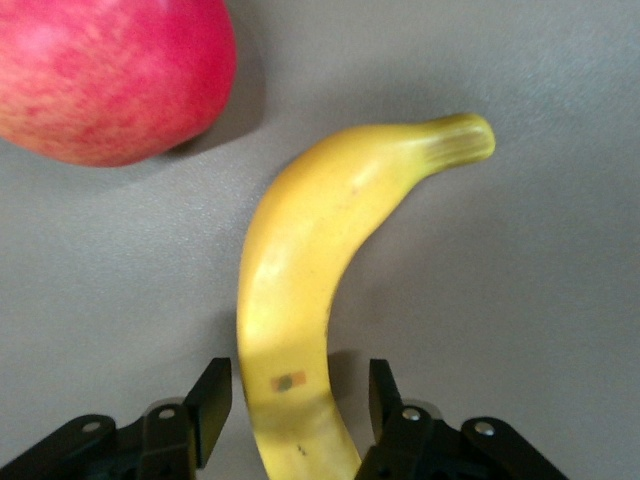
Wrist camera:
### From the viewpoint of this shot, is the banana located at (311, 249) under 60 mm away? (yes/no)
No

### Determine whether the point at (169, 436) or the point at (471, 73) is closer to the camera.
The point at (169, 436)

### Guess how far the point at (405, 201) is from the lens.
About 159 mm

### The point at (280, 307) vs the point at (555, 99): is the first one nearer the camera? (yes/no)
Yes

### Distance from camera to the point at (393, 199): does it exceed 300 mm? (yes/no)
No

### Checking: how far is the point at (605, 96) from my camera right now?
About 149 mm

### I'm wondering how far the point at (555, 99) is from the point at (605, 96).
About 19 mm

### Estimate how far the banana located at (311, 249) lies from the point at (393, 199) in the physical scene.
About 33 mm

